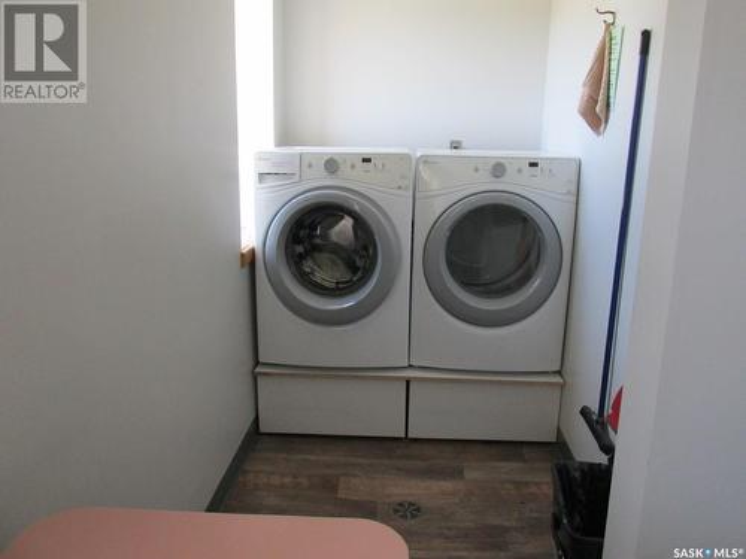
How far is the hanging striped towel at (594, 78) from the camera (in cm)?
209.6
